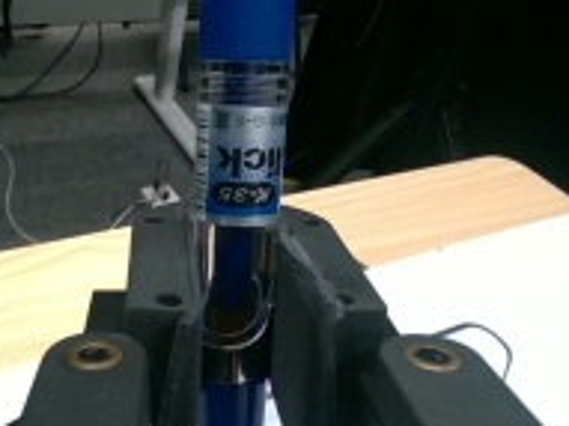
1. Could you tell me how far apart the blue pen at pixel <239, 272> and the spot at pixel <421, 284> really are in mm?
298 millimeters
2. How far from the camera would you say the spot at pixel <421, 284> is in mm?
380 millimeters
3. From the viewpoint of this shot, is the spot at pixel <469, 314> under 800 millimeters away? Yes or no?
Yes
4. Which of the spot at pixel <117, 61> and the spot at pixel <251, 350> is the camera farther from?
The spot at pixel <117, 61>
5. Which object has the greater depth, the spot at pixel <400, 1> or the blue pen at pixel <239, 272>?
The spot at pixel <400, 1>
6. Out of the spot at pixel <141, 43> and the spot at pixel <513, 120>, which one is the farther away?
The spot at pixel <141, 43>
7. What is the direct line distance between the spot at pixel <400, 1> and the spot at pixel <141, 43> in mm?
1147 millimeters
